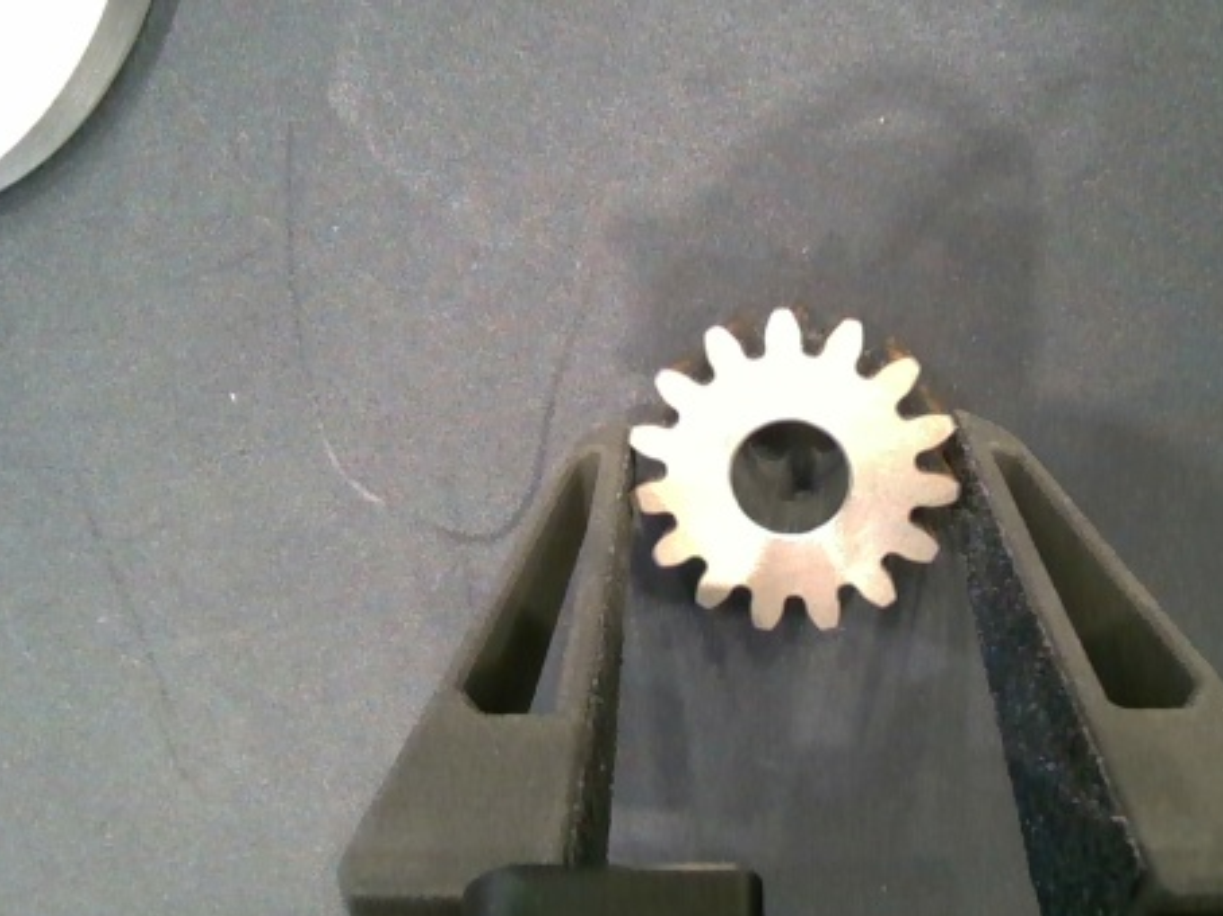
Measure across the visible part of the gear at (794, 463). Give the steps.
Real size: about 4.1 cm
Edge pixels: (781, 310), (807, 611)
Size in the image = sqrt((807 - 781)^2 + (611 - 310)^2) = 302 px
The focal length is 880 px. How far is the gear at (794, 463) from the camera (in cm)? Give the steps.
Depth = focal length * real size / size in the image = 880 * 4.1 / 302 = 11.9 cm
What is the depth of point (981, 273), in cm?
12.5
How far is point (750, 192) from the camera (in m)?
0.13
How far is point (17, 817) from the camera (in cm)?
18.0
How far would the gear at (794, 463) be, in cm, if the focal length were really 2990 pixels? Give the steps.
Depth = focal length * real size / size in the image = 2990 * 4.1 / 302 = 40.6 cm
